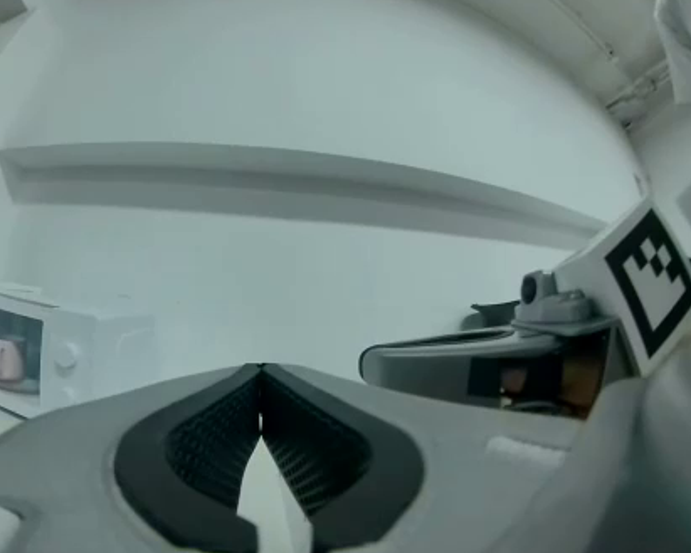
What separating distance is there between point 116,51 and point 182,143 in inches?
22.13

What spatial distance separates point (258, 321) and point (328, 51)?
96.4 cm

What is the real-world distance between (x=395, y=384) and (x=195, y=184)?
0.81m

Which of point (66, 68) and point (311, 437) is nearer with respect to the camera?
point (311, 437)

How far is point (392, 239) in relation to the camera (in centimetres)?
90.7

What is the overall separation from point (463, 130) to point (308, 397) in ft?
3.54

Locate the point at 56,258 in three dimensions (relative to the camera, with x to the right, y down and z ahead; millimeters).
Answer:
(-904, -26, 470)

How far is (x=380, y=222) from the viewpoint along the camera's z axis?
89.8cm

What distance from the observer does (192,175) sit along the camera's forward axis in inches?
26.39

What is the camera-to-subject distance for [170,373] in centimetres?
60.1

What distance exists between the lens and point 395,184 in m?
0.89

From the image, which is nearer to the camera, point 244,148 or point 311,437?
point 311,437

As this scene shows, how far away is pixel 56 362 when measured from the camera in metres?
0.23

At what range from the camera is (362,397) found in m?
0.08

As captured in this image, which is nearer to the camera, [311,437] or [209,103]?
[311,437]

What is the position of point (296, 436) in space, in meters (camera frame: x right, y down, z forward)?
(-0.014, 0.057, 0.084)

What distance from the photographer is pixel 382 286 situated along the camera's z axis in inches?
34.33
